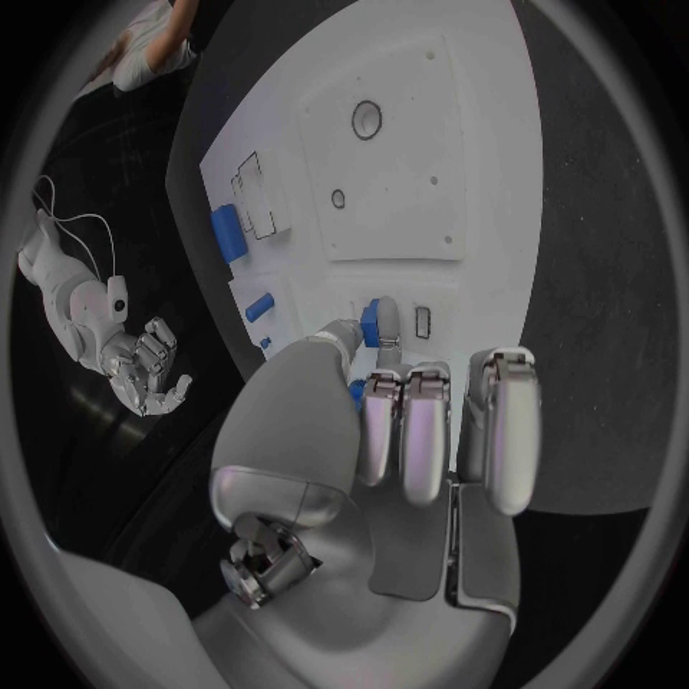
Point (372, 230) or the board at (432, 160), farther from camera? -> As for point (372, 230) and the board at (432, 160), the farther away is point (372, 230).
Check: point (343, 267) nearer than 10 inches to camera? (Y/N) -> Y
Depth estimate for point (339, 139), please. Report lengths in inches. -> Point (339, 139) has a depth from the camera of 4.2 inches.
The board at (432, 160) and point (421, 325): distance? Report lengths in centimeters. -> The straight-line distance between the board at (432, 160) and point (421, 325) is 9.5 centimeters.
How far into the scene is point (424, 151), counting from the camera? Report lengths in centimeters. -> In camera coordinates, point (424, 151) has a depth of 8.7 centimeters.
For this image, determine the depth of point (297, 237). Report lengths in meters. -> The estimated depth of point (297, 237) from the camera is 0.179 meters.
